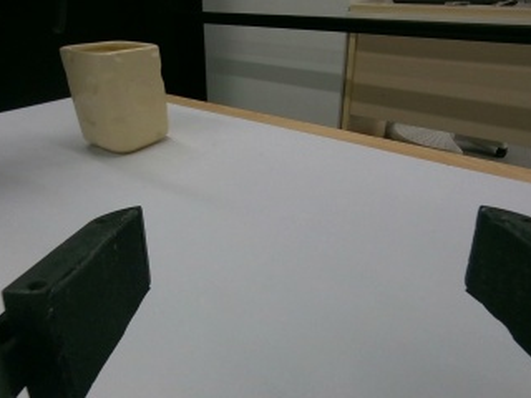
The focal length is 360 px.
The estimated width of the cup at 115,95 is 0.098 meters.
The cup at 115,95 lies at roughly 0.372 meters from the camera.
